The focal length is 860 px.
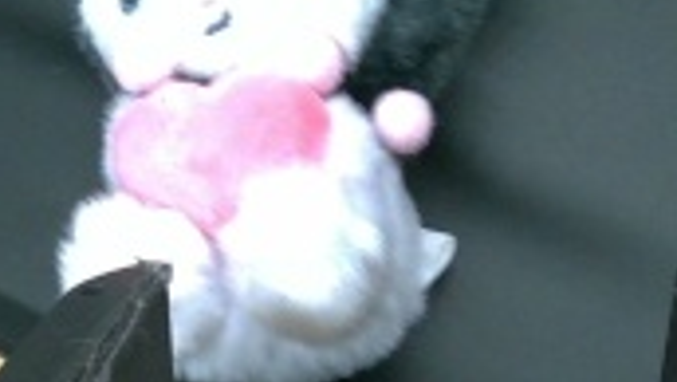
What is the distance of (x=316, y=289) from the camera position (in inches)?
4.52

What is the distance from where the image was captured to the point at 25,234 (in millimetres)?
177

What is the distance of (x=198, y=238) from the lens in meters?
0.12

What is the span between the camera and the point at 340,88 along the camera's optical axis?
0.14 meters

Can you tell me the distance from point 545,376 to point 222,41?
81 mm

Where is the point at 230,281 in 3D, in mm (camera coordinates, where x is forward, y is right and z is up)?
(121, -15, -13)

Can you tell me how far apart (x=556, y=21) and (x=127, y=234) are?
105 millimetres

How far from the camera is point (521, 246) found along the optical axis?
164mm

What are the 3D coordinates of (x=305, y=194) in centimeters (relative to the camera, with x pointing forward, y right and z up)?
(11.8, -0.5, -0.1)

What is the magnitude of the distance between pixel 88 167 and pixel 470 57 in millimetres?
83

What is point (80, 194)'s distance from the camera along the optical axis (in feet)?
0.59

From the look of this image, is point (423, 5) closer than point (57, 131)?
Yes

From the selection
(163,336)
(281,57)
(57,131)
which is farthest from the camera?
(57,131)

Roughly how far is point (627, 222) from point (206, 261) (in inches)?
3.36

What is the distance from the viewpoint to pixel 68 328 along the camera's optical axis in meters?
0.08

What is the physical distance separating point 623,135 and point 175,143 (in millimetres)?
93

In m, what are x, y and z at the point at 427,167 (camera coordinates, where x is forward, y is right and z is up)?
(0.173, 0.018, 0.004)

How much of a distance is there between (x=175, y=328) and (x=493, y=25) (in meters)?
0.10

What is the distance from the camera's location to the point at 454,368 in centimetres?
15.6

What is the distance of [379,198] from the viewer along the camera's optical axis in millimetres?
124

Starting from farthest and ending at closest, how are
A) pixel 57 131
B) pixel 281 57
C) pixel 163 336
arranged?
pixel 57 131, pixel 281 57, pixel 163 336
